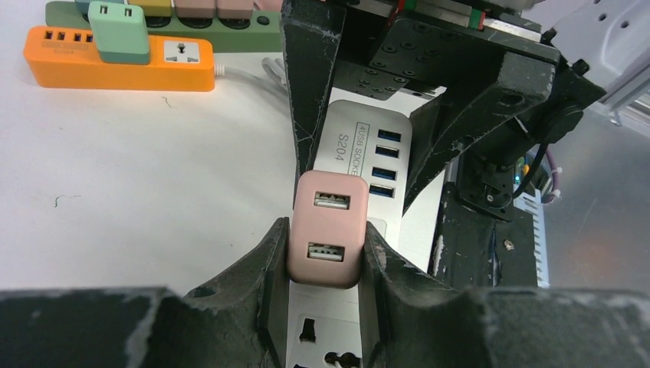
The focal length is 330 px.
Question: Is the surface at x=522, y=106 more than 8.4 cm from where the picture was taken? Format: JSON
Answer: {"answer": true}

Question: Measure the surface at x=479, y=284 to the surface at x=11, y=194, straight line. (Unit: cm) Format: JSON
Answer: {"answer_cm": 40.4}

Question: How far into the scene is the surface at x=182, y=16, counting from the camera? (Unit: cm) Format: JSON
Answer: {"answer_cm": 36.6}

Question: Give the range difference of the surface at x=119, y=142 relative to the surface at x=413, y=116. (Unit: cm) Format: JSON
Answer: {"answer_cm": 10.4}

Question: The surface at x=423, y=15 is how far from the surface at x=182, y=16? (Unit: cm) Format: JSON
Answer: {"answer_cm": 34.8}

